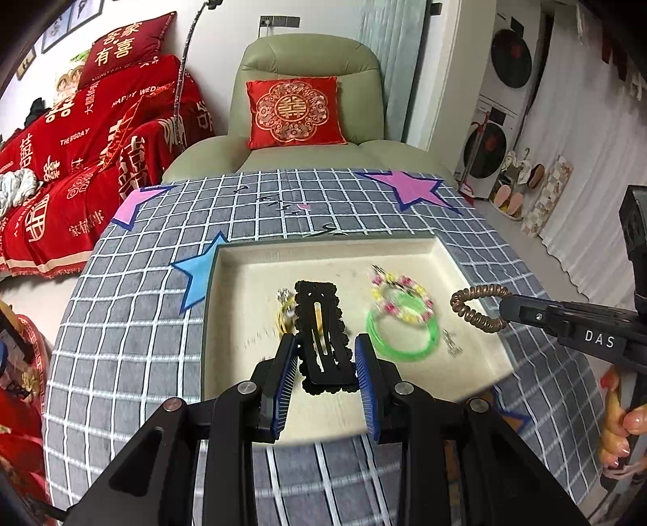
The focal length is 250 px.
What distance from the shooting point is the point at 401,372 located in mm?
215

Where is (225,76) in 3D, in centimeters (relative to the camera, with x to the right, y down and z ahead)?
(-63.6, -126.4, 109.5)

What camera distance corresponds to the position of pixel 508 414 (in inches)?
7.25

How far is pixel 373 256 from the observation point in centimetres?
32.2

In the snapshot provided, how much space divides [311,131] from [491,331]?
99.2 cm

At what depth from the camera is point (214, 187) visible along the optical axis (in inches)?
16.70

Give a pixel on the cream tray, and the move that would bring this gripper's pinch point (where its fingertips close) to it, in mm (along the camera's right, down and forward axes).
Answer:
[259,259], offset (-79, -56, 158)

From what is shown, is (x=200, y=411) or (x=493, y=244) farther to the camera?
(x=493, y=244)

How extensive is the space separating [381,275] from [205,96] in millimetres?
1663

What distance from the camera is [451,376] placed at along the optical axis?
0.21 m

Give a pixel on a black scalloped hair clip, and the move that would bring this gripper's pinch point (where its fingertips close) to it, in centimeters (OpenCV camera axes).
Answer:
(322, 323), offset (-0.2, -0.8, 1.0)

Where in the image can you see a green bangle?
(404, 344)

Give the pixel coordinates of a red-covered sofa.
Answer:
(81,162)

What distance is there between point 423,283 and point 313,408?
0.663ft

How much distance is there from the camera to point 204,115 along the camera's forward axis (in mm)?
1115

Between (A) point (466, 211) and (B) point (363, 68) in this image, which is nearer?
(A) point (466, 211)

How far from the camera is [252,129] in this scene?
88.9 centimetres

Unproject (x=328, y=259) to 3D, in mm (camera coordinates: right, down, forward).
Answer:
(3, -21, 310)

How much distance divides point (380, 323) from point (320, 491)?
0.17 meters

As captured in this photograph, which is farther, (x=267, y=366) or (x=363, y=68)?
(x=363, y=68)

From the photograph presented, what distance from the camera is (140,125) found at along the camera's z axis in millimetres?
629

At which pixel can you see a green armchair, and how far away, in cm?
(364, 101), 100.0 cm
